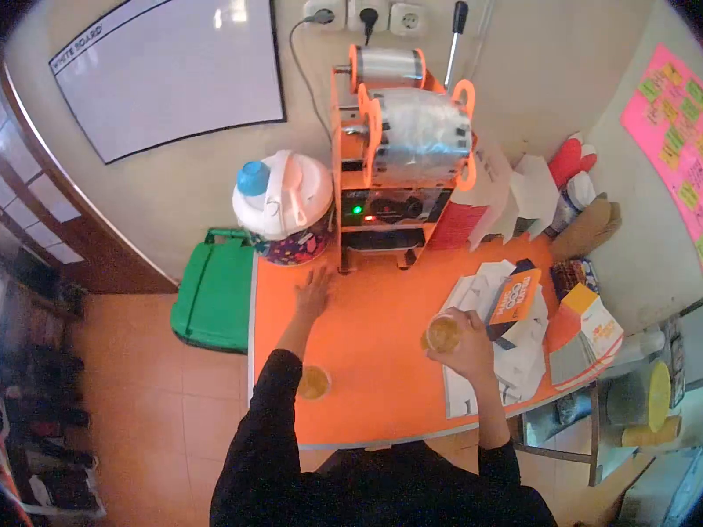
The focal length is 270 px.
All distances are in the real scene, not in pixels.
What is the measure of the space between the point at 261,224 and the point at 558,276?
0.935 metres

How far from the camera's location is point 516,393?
60.0 cm

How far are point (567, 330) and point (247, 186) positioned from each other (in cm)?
92.9

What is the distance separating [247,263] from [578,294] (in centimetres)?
112.2

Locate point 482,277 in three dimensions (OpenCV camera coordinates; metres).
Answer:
(0.398, 0.040, 0.750)

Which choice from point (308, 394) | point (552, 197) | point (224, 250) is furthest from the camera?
point (224, 250)

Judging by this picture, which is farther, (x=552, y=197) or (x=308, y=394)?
(x=552, y=197)

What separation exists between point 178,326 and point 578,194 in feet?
5.050

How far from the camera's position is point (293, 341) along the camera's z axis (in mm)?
523

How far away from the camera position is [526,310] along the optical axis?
546mm

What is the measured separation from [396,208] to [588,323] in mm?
618

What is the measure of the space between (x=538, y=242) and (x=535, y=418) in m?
1.161

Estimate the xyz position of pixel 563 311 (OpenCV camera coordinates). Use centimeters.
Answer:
(61.4, 13.4, 59.5)

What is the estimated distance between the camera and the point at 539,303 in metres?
0.702

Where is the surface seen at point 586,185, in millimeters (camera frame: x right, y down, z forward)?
(814, -277, 635)

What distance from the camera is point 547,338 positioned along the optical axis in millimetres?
646

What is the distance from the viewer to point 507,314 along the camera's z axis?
0.578 meters

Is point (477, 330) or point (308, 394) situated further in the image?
point (308, 394)

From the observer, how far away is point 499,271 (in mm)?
767

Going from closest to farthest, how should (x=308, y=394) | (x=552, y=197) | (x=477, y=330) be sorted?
1. (x=477, y=330)
2. (x=308, y=394)
3. (x=552, y=197)

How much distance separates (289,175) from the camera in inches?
23.41

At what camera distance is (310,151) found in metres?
0.657
